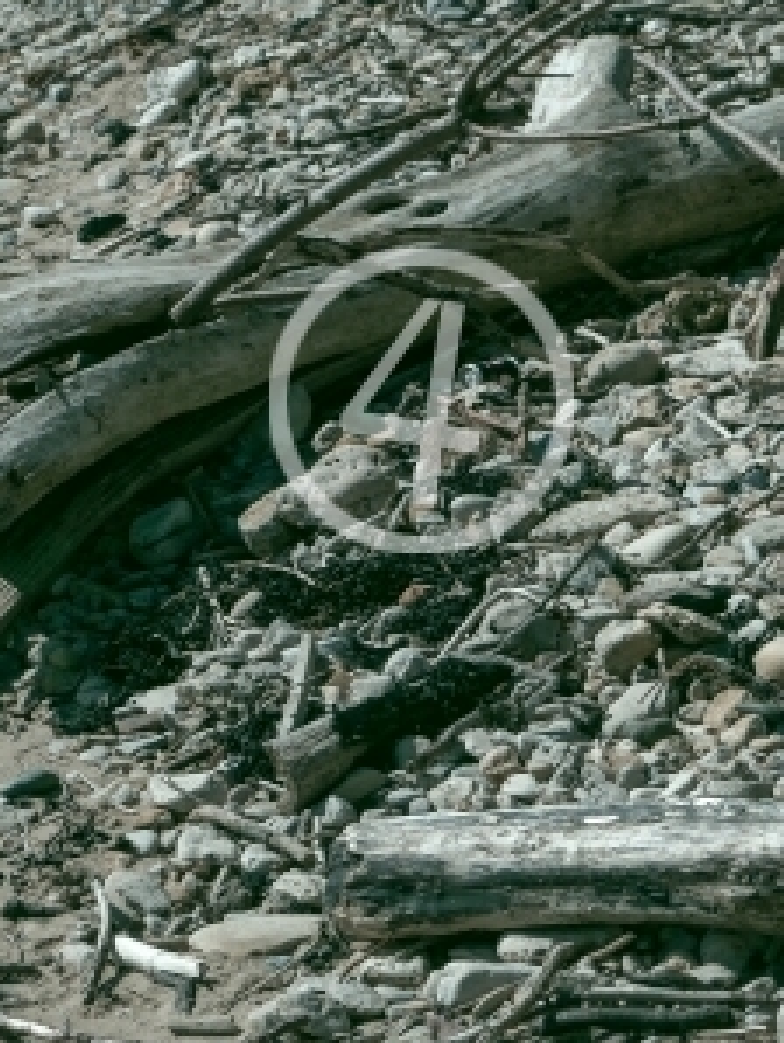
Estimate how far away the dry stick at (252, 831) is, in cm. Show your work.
Endpoints: (195, 808), (315, 859)
Real size ≈ 22.6 cm
Apparent size = √((315 − 195)² + (859 − 808)²) = 130 px
Focal length ≈ 2530 px
Depth = focal length × real size / apparent size = 2530 × 22.6 / 130 = 439.8 cm
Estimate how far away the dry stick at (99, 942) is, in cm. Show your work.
Endpoints: (102, 879), (89, 1006)
Real size ≈ 20.8 cm
Apparent size = √((102 − 89)² + (1006 − 879)²) = 128 px
Depth = focal length × real size / apparent size = 2530 × 20.8 / 128 = 411.1 cm
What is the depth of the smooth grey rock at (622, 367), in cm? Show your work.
Endpoints: (583, 373), (663, 359)
Real size ≈ 17.6 cm
Apparent size = √((663 − 583)² + (373 − 359)²) = 81 px
Depth = focal length × real size / apparent size = 2530 × 17.6 / 81 = 549.7 cm
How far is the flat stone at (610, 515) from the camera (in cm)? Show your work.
Endpoints: (532, 531), (671, 501)
Real size ≈ 27.9 cm
Apparent size = √((671 − 532)² + (531 − 501)²) = 142 px
Depth = focal length × real size / apparent size = 2530 × 27.9 / 142 = 497.1 cm
